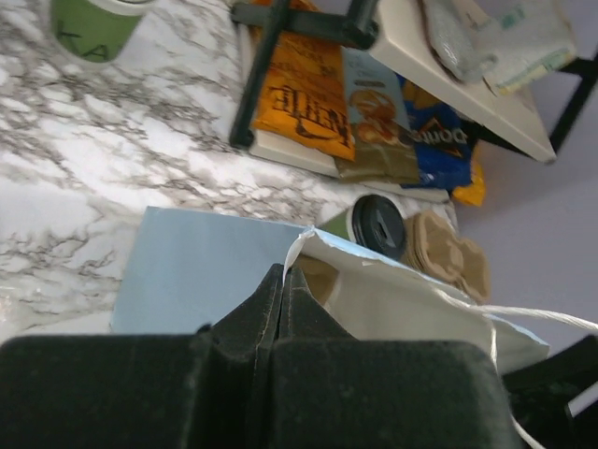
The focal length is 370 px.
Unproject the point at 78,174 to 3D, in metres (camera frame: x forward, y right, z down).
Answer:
(0.345, -0.212, -0.052)

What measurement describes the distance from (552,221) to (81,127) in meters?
0.800

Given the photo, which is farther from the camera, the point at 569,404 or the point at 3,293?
the point at 3,293

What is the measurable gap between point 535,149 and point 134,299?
0.602 metres

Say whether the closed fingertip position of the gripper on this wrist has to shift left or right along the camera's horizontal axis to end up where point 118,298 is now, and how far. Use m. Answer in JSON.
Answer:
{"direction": "left", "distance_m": 0.162}

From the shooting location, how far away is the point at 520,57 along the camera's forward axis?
44.2 centimetres

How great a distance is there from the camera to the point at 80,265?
0.324 meters

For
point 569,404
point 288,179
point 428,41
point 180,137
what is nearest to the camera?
point 569,404

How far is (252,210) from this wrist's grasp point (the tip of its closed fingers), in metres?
0.323

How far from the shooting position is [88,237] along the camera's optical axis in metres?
0.334

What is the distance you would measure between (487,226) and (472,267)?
0.686 feet

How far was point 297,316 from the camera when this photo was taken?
0.302ft

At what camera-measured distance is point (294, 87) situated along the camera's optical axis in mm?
484

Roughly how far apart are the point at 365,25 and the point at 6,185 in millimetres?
335

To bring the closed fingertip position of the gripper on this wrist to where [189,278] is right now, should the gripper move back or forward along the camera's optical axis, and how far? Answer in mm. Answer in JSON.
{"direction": "forward", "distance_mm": 179}

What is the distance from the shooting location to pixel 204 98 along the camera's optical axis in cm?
46.9

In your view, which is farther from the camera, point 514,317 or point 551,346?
point 514,317

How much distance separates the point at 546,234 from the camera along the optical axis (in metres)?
0.717

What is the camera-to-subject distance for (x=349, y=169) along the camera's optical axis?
0.557 m

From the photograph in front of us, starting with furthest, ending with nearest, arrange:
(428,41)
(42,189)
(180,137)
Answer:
(180,137), (428,41), (42,189)

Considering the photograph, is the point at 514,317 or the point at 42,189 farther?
the point at 514,317

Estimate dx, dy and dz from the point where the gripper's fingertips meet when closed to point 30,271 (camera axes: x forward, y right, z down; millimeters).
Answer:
(149, -217, 16)

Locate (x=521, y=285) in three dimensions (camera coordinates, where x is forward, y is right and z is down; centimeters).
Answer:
(73.2, 44.5, 11.5)

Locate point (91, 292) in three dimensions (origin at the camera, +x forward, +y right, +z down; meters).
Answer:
(0.322, -0.187, 0.056)

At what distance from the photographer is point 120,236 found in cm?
35.3

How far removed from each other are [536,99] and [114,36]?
0.821 m

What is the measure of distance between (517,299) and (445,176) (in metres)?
0.297
